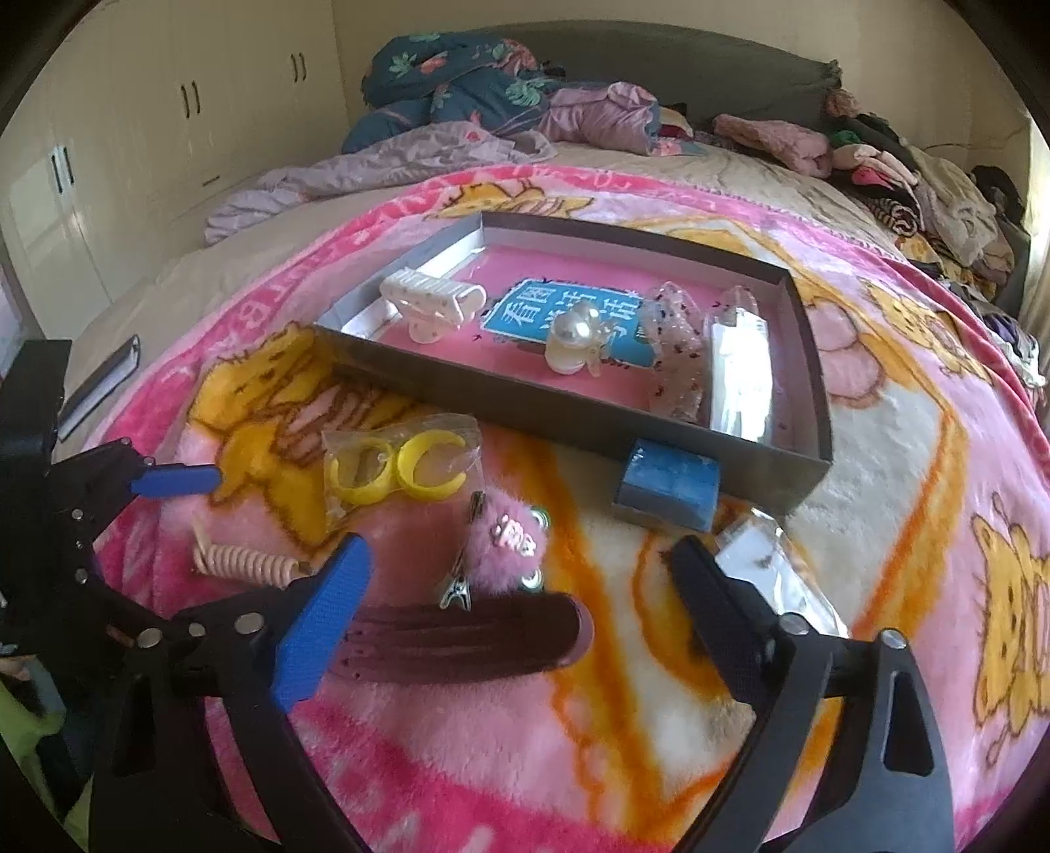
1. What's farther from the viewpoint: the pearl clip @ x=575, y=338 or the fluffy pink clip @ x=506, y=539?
the pearl clip
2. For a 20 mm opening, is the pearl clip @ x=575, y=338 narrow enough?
No
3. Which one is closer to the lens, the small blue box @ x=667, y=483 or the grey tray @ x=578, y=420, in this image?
Going with the small blue box.
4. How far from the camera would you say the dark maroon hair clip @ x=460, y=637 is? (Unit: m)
0.136 m or so.
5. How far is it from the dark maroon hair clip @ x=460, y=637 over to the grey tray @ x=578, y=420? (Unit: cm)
It's about 10.6 cm.
